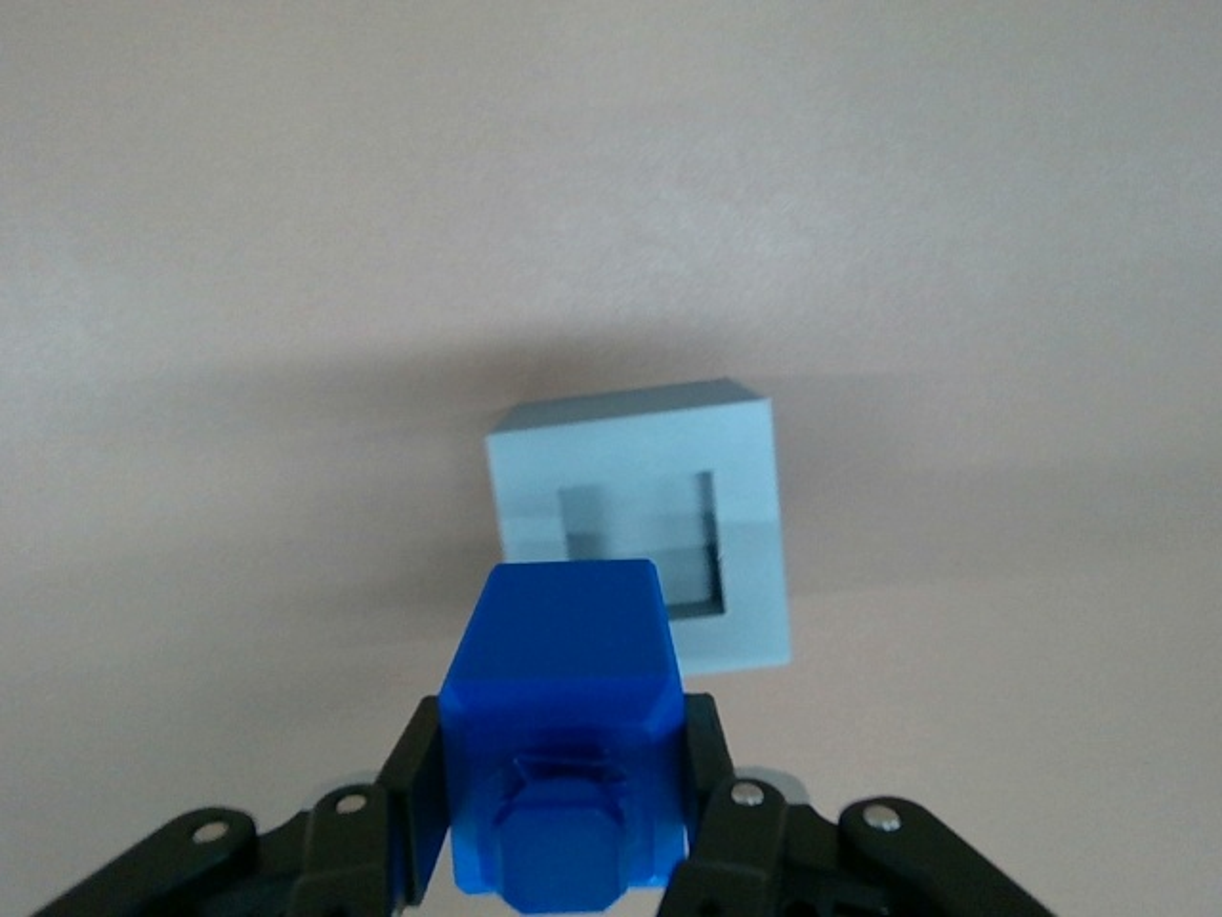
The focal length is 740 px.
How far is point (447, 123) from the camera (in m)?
0.29
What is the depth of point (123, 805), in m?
0.34
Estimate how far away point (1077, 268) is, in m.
0.30
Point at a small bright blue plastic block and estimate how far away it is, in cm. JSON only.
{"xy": [562, 692], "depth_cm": 13.6}
